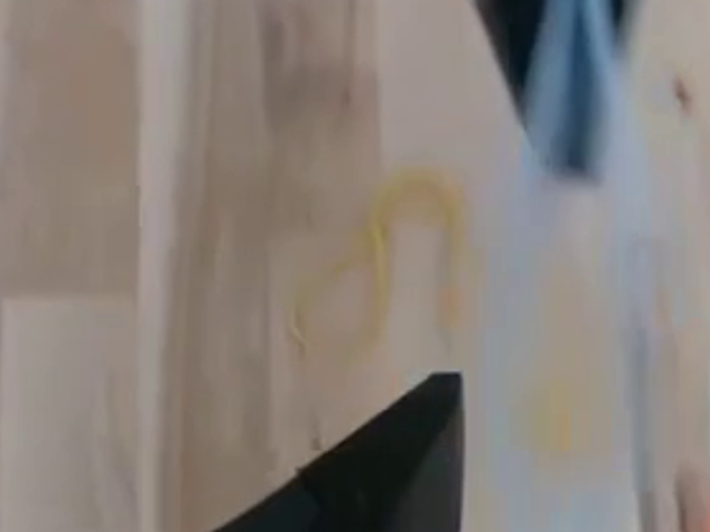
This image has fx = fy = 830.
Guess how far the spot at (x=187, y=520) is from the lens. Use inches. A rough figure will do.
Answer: ~12 inches
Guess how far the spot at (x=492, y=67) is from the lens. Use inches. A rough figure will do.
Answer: ~13 inches
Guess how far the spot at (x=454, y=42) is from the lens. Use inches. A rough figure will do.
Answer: ~13 inches
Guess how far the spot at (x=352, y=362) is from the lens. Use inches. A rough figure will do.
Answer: ~12 inches
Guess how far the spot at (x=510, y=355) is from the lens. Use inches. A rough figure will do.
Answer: ~12 inches
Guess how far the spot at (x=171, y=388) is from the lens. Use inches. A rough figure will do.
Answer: ~12 inches
